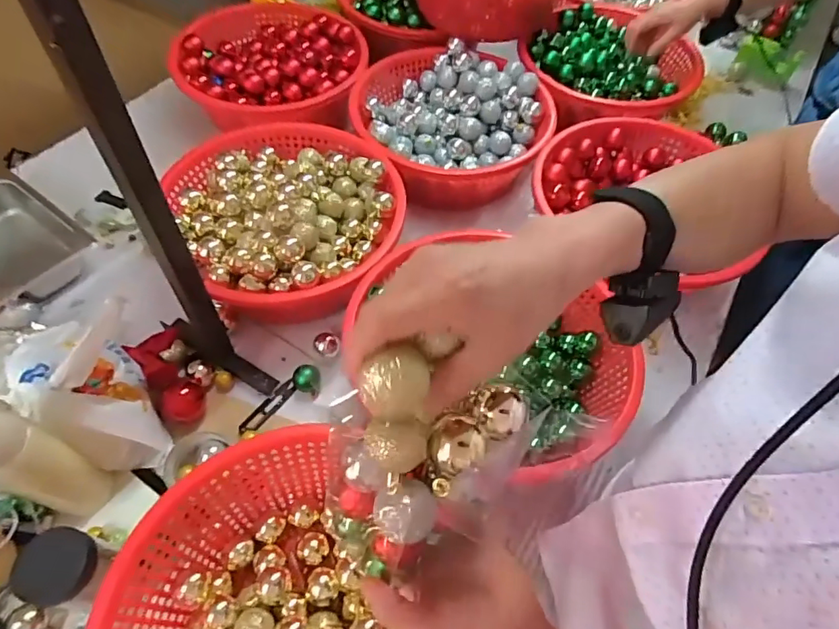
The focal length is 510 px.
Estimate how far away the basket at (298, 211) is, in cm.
80.0
